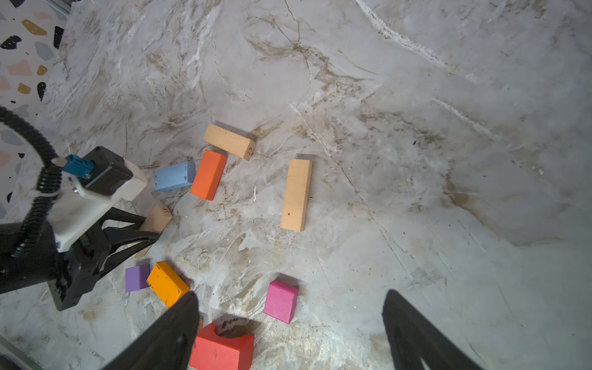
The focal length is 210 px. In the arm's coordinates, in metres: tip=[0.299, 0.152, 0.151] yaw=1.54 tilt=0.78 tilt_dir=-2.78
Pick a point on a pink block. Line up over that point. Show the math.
Pink block: pixel (282, 294)
Spot straight below the gripper: (335, 265)
Error right in the image ≈ -0.053 m
Error up in the image ≈ -0.028 m
Image right, in the arm's axes = (cos(yaw), sin(yaw)) = (cos(1.54), sin(1.54)) = (0.031, 1.000)
Image up, in the arm's axes = (-sin(yaw), cos(yaw)) = (-1.000, 0.031)
Move = error right × image right + error up × image up = -0.053 × (0.031, 1.000) + (-0.028) × (-1.000, 0.031) = (0.026, -0.054) m
Target = tip + move = (0.299, 0.152) + (0.026, -0.054) = (0.325, 0.098) m
Length of the move = √(0.026² + (-0.054)²) = 0.060 m
Lined up before moving (within 0.02 m)? 0.060 ≥ 0.02, so no
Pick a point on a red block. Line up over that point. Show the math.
Red block: pixel (219, 353)
Spot straight below the gripper: (335, 265)
Error right in the image ≈ -0.118 m
Error up in the image ≈ -0.081 m
Image right, in the arm's axes = (cos(yaw), sin(yaw)) = (cos(1.54), sin(1.54)) = (0.031, 1.000)
Image up, in the arm's axes = (-sin(yaw), cos(yaw)) = (-1.000, 0.031)
Move = error right × image right + error up × image up = -0.118 × (0.031, 1.000) + (-0.081) × (-1.000, 0.031) = (0.077, -0.121) m
Target = tip + move = (0.299, 0.152) + (0.077, -0.121) = (0.376, 0.031) m
Length of the move = √(0.077² + (-0.121)²) = 0.143 m
Lined up before moving (within 0.02 m)? 0.143 ≥ 0.02, so no
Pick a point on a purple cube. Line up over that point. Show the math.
Purple cube: pixel (138, 273)
Spot straight below the gripper: (335, 265)
Error right in the image ≈ -0.268 m
Error up in the image ≈ -0.016 m
Image right, in the arm's axes = (cos(yaw), sin(yaw)) = (cos(1.54), sin(1.54)) = (0.031, 1.000)
Image up, in the arm's axes = (-sin(yaw), cos(yaw)) = (-1.000, 0.031)
Move = error right × image right + error up × image up = -0.268 × (0.031, 1.000) + (-0.016) × (-1.000, 0.031) = (0.008, -0.268) m
Target = tip + move = (0.299, 0.152) + (0.008, -0.268) = (0.307, -0.116) m
Length of the move = √(0.008² + (-0.268)²) = 0.268 m
Lined up before moving (within 0.02 m)? 0.268 ≥ 0.02, so no
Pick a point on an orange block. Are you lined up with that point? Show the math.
Orange block: pixel (210, 170)
Spot straight below the gripper: (335, 265)
Error right in the image ≈ -0.155 m
Error up in the image ≈ 0.109 m
Image right, in the arm's axes = (cos(yaw), sin(yaw)) = (cos(1.54), sin(1.54)) = (0.031, 1.000)
Image up, in the arm's axes = (-sin(yaw), cos(yaw)) = (-1.000, 0.031)
Move = error right × image right + error up × image up = -0.155 × (0.031, 1.000) + 0.109 × (-1.000, 0.031) = (-0.114, -0.152) m
Target = tip + move = (0.299, 0.152) + (-0.114, -0.152) = (0.185, 0.000) m
Length of the move = √((-0.114)² + (-0.152)²) = 0.190 m
Lined up (within 0.02 m)? 0.190 ≥ 0.02, so no
